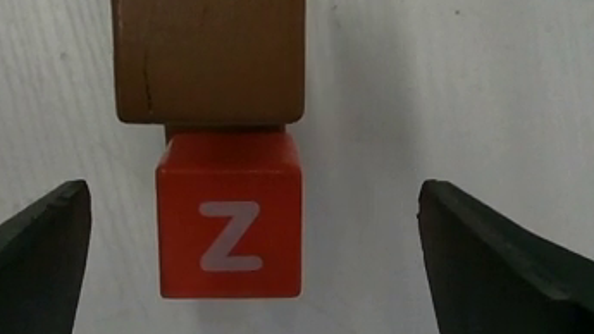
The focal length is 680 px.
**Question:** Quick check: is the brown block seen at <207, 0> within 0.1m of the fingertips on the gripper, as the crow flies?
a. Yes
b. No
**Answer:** a. Yes

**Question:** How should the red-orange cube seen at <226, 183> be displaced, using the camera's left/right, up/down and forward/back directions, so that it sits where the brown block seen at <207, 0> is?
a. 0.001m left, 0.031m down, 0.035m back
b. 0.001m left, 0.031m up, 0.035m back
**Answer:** b. 0.001m left, 0.031m up, 0.035m back

